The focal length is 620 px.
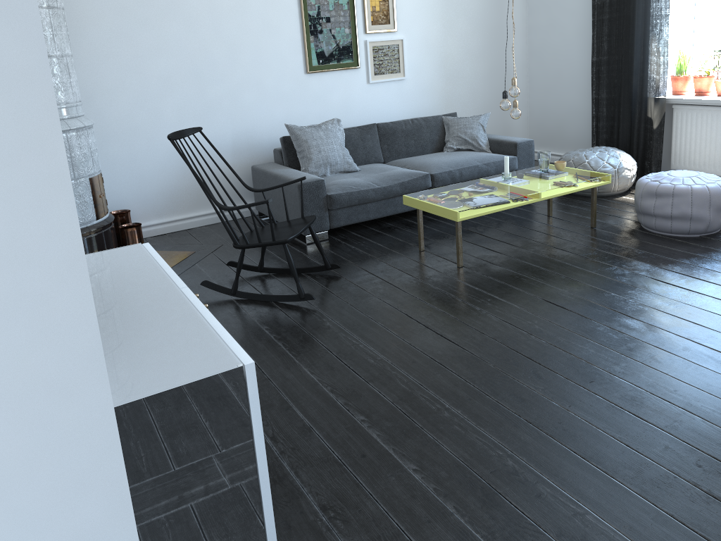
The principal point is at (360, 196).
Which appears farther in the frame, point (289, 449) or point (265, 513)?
point (289, 449)

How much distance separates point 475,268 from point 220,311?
5.24ft

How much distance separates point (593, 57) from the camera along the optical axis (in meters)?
6.05

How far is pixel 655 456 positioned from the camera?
2112 millimetres

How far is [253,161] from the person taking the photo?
5.57 metres

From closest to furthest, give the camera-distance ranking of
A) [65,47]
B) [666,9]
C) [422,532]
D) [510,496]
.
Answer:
[422,532]
[510,496]
[65,47]
[666,9]

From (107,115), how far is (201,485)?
4035mm

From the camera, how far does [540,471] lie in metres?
2.08

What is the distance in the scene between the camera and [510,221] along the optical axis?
4.87 m

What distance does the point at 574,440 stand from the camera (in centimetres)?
223

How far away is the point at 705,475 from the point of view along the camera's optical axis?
2006 mm

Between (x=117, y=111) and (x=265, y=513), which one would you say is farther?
(x=117, y=111)

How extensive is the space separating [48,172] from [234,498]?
122 centimetres

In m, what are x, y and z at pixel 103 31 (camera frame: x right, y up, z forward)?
(-1.98, 1.27, 4.77)

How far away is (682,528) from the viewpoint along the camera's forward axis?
71.1 inches

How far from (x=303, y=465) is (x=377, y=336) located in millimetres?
1007

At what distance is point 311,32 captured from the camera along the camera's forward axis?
5629mm

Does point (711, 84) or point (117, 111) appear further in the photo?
point (711, 84)

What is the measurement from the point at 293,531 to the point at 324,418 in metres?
0.59

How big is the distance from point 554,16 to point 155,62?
410 cm

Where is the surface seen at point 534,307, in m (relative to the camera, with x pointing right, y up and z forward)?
(0.93, -0.59, 3.32)

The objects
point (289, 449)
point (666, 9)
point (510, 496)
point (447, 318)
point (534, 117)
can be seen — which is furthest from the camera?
point (534, 117)

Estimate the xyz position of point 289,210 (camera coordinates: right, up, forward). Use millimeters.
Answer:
(-554, -112, 4807)
